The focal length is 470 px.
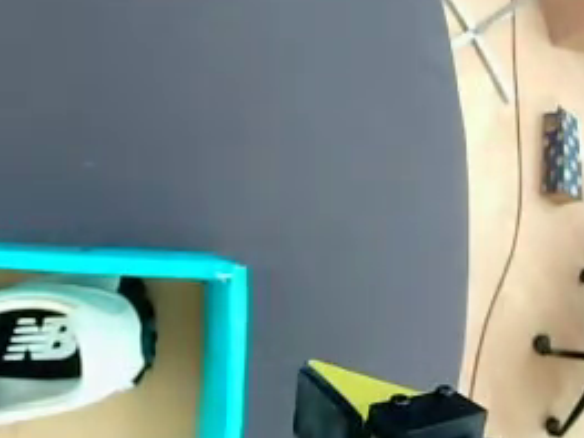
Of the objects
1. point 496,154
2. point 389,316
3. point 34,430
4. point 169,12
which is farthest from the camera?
point 496,154

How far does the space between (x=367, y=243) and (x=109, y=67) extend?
252 millimetres

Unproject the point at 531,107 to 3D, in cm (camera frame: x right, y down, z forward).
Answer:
(83.1, -33.5, 139.9)

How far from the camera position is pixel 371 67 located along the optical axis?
0.397m

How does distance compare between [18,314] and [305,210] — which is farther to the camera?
[305,210]

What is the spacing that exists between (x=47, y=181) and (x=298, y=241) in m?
0.201

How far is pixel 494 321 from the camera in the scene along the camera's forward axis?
1.311 m

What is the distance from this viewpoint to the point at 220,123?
1.176 ft

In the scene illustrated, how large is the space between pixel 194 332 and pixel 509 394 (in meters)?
1.356

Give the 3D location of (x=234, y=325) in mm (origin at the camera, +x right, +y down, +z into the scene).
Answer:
(-25, 49, 214)

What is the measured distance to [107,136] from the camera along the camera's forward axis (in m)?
0.335

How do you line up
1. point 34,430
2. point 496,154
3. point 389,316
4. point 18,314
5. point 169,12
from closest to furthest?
1. point 18,314
2. point 34,430
3. point 169,12
4. point 389,316
5. point 496,154

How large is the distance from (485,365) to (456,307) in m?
1.061

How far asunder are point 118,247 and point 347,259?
0.181 meters

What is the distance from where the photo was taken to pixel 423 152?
405 millimetres

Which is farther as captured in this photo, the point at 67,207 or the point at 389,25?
the point at 389,25

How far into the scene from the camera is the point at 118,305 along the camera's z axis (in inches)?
10.17

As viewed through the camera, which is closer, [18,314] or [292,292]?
[18,314]

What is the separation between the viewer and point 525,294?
135.0 centimetres

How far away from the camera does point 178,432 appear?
0.336 m

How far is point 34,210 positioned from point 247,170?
16.8 cm

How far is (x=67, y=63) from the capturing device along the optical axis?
1.077 ft

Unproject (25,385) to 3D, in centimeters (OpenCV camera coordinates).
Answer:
(-16.3, 11.2, 25.4)
